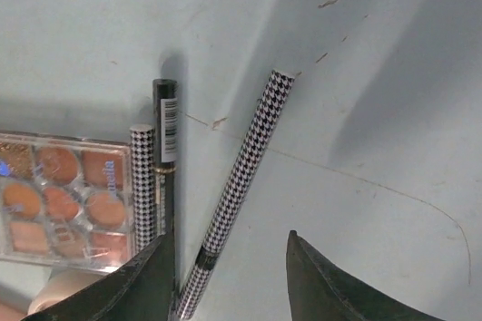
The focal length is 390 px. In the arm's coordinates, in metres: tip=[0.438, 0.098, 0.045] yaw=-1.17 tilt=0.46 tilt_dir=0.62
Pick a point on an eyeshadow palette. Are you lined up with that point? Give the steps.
Eyeshadow palette: at (52, 181)
Where the gripper would land: (235, 208)
Error right in the picture ~ -0.083 m
Error up in the picture ~ 0.010 m
Picture right, in the arm's axes = (cos(yaw), sin(yaw)) = (cos(-1.17), sin(-1.17)) = (0.390, -0.921)
Picture up, in the arm's axes = (-sin(yaw), cos(yaw)) = (0.921, 0.390)
Move = error right * picture right + error up * picture up = -0.083 * (0.390, -0.921) + 0.010 * (0.921, 0.390) = (-0.023, 0.080) m
New position = tip + move = (0.438, 0.098) + (-0.023, 0.080) = (0.415, 0.178) m
Length of the move = sqrt((-0.023)**2 + 0.080**2) = 0.083 m
Lined up (within 0.02 m)? 0.083 >= 0.02, so no
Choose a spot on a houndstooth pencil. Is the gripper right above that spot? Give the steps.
Houndstooth pencil: at (281, 82)
Where the gripper would land: (235, 208)
Error right in the picture ~ 0.017 m
Error up in the picture ~ 0.056 m
Picture right, in the arm's axes = (cos(yaw), sin(yaw)) = (cos(-1.17), sin(-1.17)) = (0.390, -0.921)
Picture up, in the arm's axes = (-sin(yaw), cos(yaw)) = (0.921, 0.390)
Move = error right * picture right + error up * picture up = 0.017 * (0.390, -0.921) + 0.056 * (0.921, 0.390) = (0.058, 0.006) m
New position = tip + move = (0.438, 0.098) + (0.058, 0.006) = (0.496, 0.104) m
Length of the move = sqrt(0.058**2 + 0.006**2) = 0.058 m
Lined up (within 0.02 m)? 0.058 >= 0.02, so no
